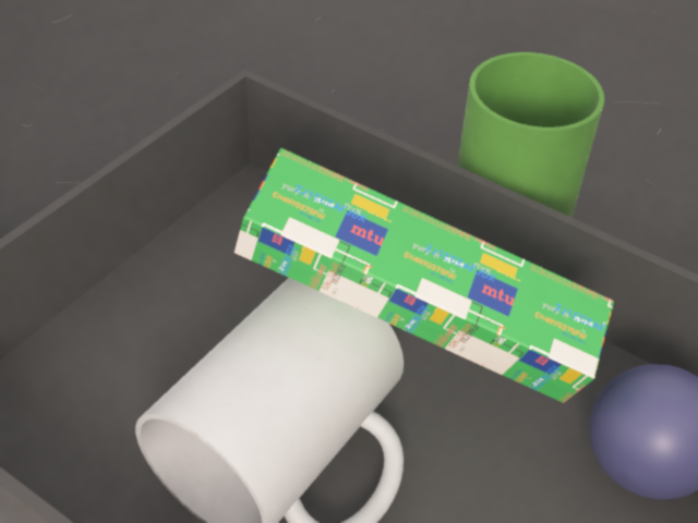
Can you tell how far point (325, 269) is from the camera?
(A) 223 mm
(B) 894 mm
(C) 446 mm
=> C
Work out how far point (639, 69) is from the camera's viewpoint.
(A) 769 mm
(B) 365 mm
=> A
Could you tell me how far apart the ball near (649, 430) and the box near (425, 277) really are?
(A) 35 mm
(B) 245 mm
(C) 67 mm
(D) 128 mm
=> D
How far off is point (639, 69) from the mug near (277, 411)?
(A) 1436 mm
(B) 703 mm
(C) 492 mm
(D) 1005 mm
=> C
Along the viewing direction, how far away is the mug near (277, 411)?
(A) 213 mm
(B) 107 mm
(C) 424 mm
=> C
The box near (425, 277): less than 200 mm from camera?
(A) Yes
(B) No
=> B
